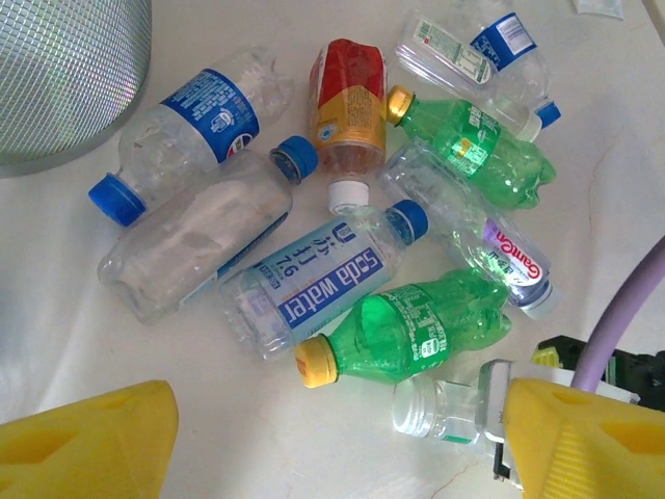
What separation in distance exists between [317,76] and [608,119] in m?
0.397

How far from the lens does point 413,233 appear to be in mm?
305

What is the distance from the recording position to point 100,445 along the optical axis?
0.218 feet

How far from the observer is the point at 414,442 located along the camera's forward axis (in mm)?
300

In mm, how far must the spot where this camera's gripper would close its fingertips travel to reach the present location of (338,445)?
213

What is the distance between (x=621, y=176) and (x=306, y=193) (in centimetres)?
39.4

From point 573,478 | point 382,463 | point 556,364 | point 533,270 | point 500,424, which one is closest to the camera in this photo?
point 573,478

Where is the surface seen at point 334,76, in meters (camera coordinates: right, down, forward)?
(0.001, -0.130, 0.307)

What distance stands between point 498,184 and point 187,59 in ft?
0.911

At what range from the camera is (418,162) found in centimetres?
32.1

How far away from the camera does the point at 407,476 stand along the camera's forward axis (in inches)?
11.46

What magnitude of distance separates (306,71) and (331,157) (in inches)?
4.41

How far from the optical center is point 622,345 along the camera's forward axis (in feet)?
1.307

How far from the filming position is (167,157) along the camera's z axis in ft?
0.827

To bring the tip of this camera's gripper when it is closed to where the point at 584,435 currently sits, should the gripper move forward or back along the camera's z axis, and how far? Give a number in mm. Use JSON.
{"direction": "back", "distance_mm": 28}

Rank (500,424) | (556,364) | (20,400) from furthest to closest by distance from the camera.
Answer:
(556,364), (20,400), (500,424)

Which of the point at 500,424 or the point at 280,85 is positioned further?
the point at 280,85

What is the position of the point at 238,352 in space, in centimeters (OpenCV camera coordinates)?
(-6.4, 7.0, 27.6)

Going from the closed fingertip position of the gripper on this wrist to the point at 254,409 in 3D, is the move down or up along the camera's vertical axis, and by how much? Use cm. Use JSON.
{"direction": "down", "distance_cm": 7.1}

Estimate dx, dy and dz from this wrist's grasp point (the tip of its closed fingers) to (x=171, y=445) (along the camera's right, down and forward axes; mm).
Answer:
(-39, 11, 0)

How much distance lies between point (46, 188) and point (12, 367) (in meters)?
0.112

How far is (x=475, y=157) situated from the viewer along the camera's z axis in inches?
13.19

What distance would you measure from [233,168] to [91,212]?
9.9 centimetres

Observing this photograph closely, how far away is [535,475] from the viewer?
0.081 meters

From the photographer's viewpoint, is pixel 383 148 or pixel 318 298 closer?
pixel 318 298

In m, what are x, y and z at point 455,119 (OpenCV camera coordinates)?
(0.101, -0.107, 0.335)

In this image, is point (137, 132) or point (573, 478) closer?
point (573, 478)
